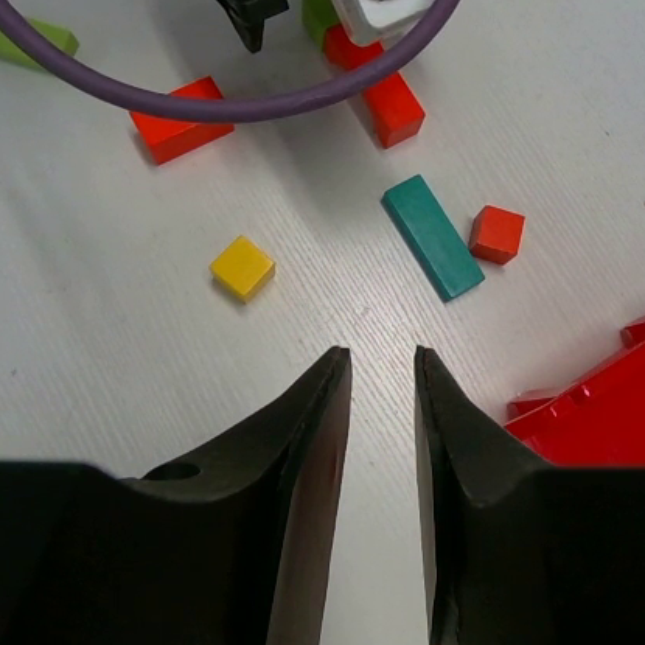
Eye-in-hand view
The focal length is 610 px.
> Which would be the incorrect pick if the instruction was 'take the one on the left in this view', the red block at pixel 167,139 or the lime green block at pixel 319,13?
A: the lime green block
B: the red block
A
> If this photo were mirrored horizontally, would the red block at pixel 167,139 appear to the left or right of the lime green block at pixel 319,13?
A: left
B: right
B
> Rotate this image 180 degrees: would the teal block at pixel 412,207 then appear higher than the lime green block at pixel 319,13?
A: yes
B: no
A
